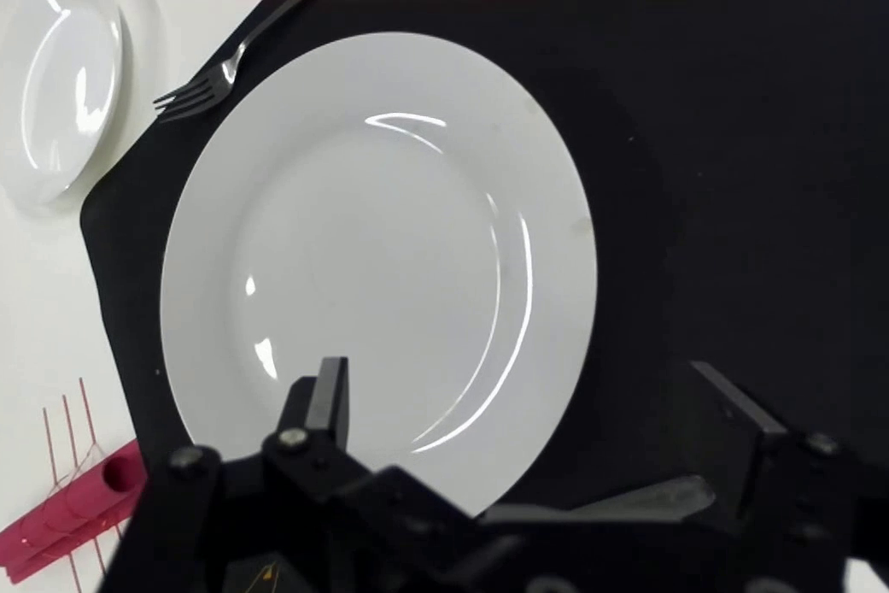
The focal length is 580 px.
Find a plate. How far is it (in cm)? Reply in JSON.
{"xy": [383, 256], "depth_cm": 28.7}
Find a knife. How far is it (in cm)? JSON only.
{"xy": [646, 502], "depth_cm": 22.5}
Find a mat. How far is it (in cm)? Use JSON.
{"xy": [132, 217], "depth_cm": 40.5}
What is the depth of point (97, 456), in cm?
40.7
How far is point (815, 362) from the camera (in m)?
0.203
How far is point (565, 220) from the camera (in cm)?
23.0
